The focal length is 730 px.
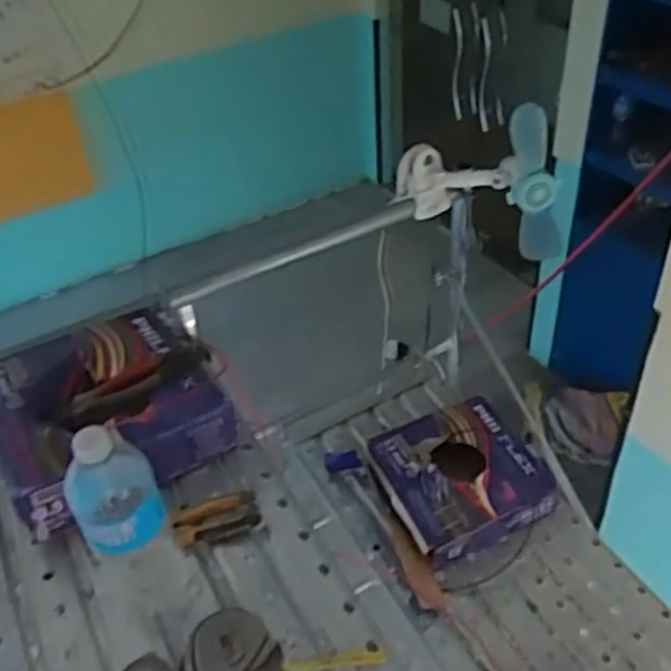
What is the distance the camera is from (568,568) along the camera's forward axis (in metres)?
1.264

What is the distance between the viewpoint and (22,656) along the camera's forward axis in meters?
0.782

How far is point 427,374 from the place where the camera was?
63.87 inches

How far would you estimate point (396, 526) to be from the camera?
1339 millimetres

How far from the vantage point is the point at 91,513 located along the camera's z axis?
68.9 cm

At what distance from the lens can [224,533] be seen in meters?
0.859

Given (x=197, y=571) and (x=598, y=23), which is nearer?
(x=197, y=571)

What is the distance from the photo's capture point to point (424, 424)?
1391mm

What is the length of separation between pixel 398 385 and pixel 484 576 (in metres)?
0.460

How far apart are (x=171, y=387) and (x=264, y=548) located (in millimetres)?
236

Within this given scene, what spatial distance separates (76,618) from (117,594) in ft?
0.156

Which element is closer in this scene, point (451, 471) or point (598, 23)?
point (451, 471)

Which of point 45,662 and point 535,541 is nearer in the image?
point 45,662

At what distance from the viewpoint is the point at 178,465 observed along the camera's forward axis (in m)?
0.919

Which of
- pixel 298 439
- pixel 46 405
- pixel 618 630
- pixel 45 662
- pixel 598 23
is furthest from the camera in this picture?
pixel 598 23

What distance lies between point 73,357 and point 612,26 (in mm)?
2027

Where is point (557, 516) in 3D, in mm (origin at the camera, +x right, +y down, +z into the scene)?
(401, 326, 1328)

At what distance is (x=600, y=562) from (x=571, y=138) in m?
1.755

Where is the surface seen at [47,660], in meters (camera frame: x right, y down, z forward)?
(-0.300, 0.339, 0.788)

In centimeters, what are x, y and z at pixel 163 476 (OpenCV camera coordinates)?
(-21.1, 17.3, 91.6)

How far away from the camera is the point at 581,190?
8.656 ft

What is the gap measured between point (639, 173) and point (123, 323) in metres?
2.239

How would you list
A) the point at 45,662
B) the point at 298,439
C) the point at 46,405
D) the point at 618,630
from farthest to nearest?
1. the point at 298,439
2. the point at 618,630
3. the point at 46,405
4. the point at 45,662
